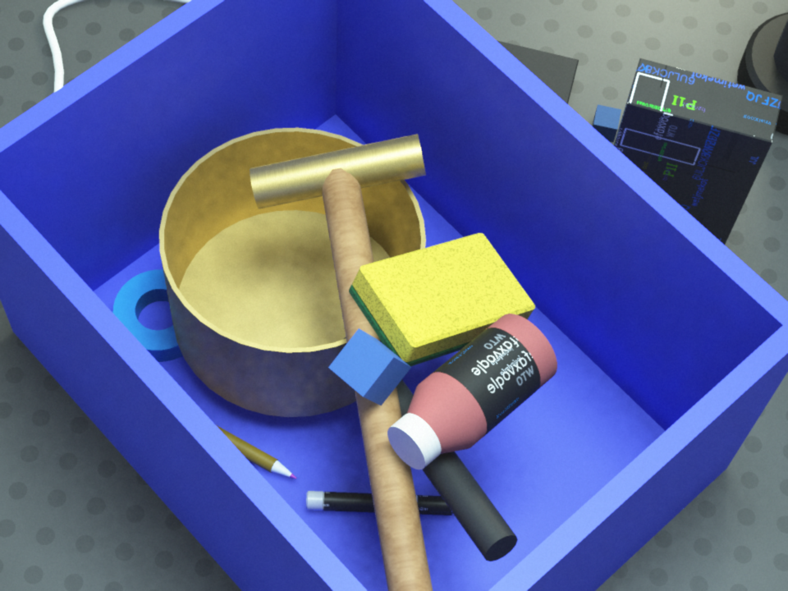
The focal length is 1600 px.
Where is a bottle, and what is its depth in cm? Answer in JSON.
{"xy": [474, 391], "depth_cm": 90.4}
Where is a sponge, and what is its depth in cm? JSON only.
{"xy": [437, 297], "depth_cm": 96.0}
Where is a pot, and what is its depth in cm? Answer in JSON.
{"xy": [287, 296], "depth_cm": 110.2}
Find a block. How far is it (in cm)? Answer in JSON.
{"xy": [607, 121], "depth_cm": 118.7}
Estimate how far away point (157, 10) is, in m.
1.24
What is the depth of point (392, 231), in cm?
109.7
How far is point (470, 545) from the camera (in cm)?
105.0
